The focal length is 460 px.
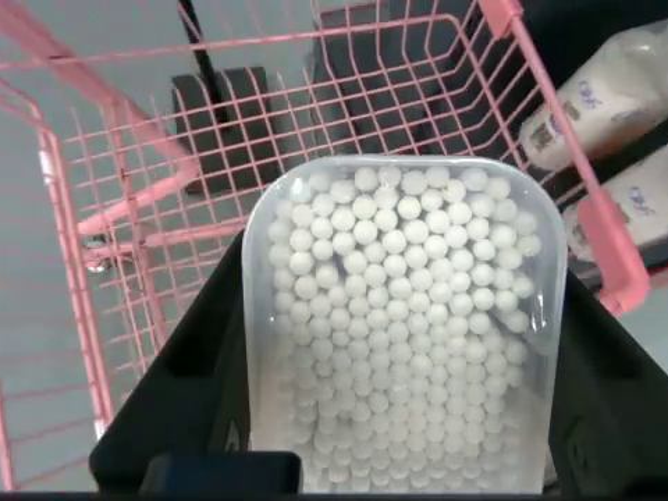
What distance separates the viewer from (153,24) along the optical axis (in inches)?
45.78

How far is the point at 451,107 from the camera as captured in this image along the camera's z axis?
57.1 cm

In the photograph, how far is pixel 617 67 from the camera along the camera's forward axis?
39.3cm

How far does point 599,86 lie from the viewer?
40.6 centimetres

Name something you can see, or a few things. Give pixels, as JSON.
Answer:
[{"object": "cart basket", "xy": [75, 209]}, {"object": "tub", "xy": [405, 334]}]

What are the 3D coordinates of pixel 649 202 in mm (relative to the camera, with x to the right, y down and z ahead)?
(281, -43, 389)

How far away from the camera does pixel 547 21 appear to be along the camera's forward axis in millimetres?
469

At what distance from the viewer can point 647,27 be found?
0.396m

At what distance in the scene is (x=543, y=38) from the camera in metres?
0.479

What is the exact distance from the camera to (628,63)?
1.279ft

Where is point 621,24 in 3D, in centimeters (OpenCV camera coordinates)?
(30.1, -23.8, 46.0)
